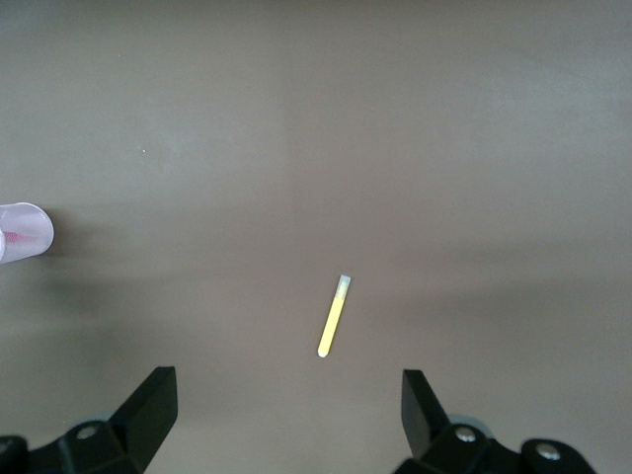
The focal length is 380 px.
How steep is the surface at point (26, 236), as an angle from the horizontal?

about 84°

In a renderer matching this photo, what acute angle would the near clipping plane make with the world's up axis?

about 81°

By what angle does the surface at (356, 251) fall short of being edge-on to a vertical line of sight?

about 90°

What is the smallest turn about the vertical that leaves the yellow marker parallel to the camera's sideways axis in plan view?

about 74°

